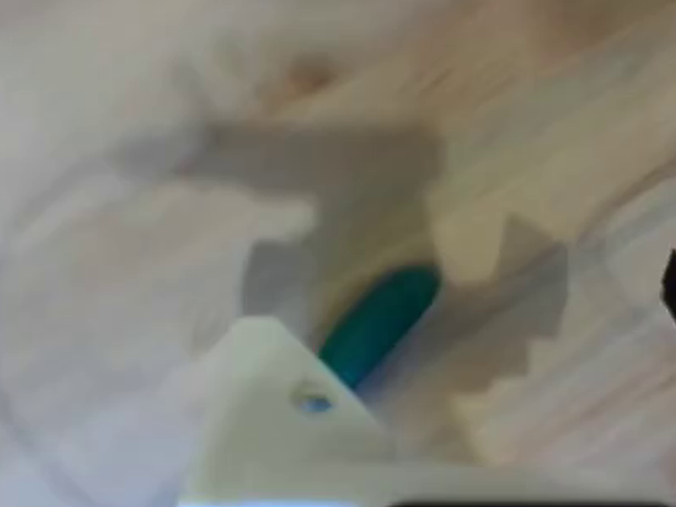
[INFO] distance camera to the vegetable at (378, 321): 31 centimeters.
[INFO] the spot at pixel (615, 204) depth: 35 centimeters.
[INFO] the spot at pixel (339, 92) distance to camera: 33 centimeters.
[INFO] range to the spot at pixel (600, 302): 36 centimeters.
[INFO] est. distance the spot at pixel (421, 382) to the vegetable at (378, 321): 6 centimeters.
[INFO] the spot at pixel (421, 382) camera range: 35 centimeters.
